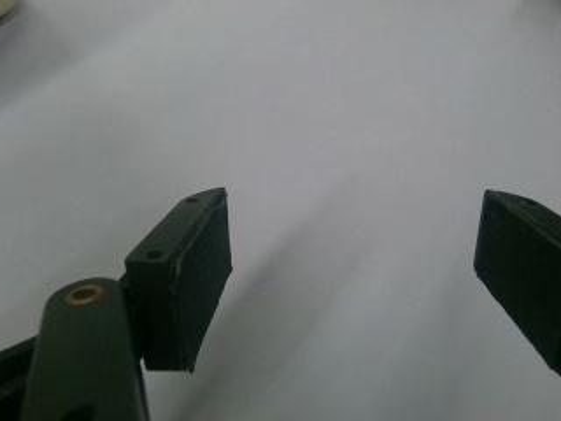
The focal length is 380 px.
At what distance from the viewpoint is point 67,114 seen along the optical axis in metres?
0.16

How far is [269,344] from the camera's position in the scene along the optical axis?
131 millimetres

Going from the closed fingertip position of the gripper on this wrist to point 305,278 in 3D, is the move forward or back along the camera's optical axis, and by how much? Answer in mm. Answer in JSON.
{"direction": "forward", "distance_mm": 32}

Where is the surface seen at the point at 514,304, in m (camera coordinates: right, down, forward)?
(0.053, 0.021, 0.082)

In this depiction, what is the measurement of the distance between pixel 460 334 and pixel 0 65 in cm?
21.2

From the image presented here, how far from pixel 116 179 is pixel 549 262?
0.463 feet

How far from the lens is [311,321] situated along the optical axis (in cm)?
13.6

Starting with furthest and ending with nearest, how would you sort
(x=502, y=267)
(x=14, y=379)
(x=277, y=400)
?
(x=277, y=400) > (x=502, y=267) > (x=14, y=379)

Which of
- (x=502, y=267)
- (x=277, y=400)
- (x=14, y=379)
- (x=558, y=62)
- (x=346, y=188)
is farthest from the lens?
(x=558, y=62)

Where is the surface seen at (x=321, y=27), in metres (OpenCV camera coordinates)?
(0.022, -0.096, 0.197)

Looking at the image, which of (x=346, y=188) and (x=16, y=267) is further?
(x=346, y=188)

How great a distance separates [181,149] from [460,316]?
130 millimetres

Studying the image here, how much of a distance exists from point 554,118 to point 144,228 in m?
0.21

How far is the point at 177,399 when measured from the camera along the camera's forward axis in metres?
0.12

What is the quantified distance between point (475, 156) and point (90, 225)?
0.553ft

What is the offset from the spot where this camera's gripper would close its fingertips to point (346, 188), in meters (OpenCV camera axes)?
(0.008, -0.011, 0.050)

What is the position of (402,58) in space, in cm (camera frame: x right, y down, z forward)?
(6.5, -8.0, 19.6)

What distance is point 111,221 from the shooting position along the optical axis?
0.468 ft

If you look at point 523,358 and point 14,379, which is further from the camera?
point 523,358

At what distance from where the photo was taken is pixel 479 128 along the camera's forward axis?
184 mm

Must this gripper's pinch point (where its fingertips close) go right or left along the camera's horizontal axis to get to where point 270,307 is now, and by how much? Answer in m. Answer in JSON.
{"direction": "left", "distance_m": 0.023}

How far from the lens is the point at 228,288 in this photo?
0.14m

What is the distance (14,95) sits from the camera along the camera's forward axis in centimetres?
15.9

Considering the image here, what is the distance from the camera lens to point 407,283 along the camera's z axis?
146mm

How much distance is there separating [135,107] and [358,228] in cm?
10.5

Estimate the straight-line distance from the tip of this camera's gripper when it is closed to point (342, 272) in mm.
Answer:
41

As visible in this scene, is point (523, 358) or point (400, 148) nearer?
point (523, 358)
